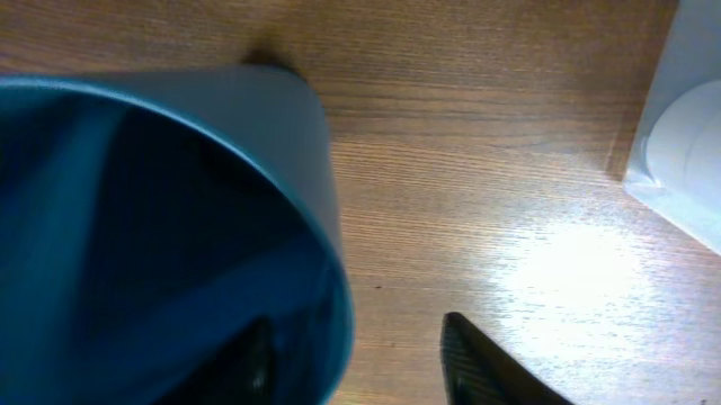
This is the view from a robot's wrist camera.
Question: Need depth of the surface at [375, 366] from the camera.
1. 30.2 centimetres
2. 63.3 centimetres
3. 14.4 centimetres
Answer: 1. 30.2 centimetres

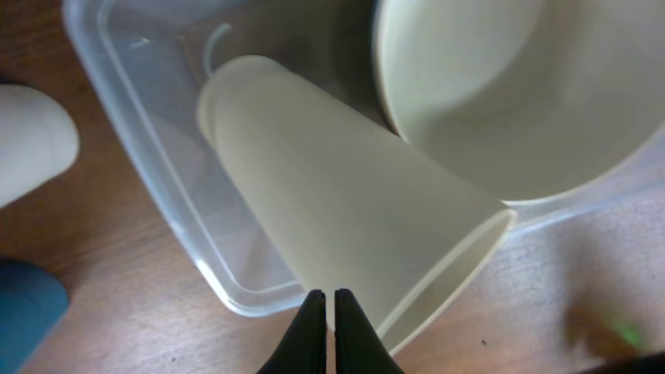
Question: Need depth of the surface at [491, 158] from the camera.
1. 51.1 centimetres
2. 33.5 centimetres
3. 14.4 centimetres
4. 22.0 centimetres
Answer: 4. 22.0 centimetres

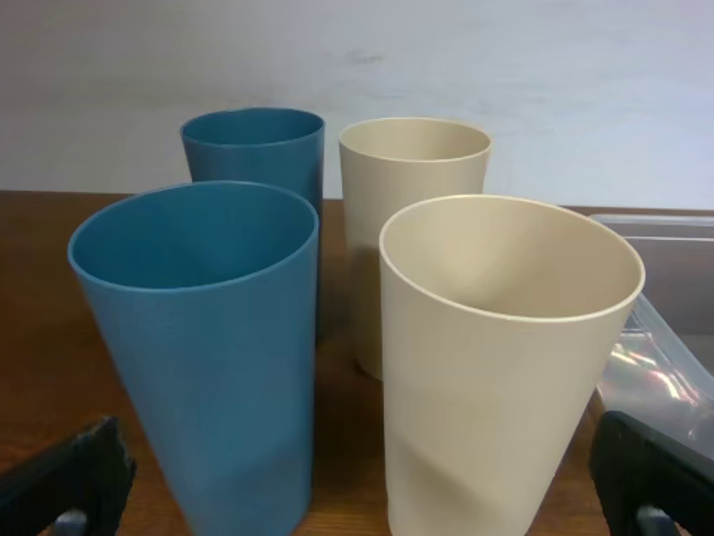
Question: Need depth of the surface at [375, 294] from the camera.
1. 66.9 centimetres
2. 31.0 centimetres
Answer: 2. 31.0 centimetres

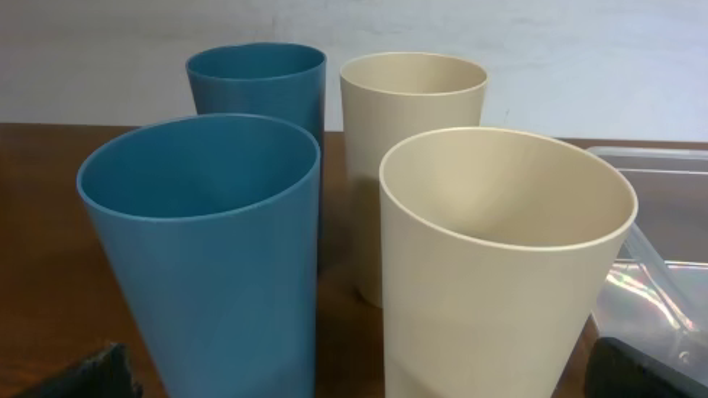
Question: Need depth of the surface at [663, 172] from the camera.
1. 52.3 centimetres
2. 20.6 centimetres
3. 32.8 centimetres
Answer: 1. 52.3 centimetres

